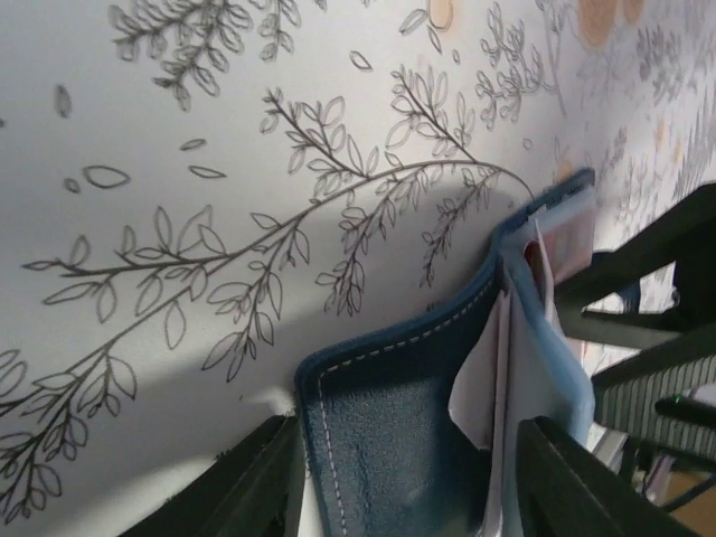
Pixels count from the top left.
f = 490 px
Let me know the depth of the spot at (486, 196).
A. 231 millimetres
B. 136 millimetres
B. 136 millimetres
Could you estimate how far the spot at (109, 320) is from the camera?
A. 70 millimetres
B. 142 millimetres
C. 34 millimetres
A. 70 millimetres
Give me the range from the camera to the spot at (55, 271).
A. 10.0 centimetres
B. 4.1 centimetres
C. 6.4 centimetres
C. 6.4 centimetres
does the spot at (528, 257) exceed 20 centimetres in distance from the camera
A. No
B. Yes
A. No
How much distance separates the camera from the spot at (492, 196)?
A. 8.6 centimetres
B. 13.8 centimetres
B. 13.8 centimetres
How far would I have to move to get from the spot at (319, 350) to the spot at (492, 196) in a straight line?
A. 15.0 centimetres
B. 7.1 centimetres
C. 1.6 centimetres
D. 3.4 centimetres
B. 7.1 centimetres
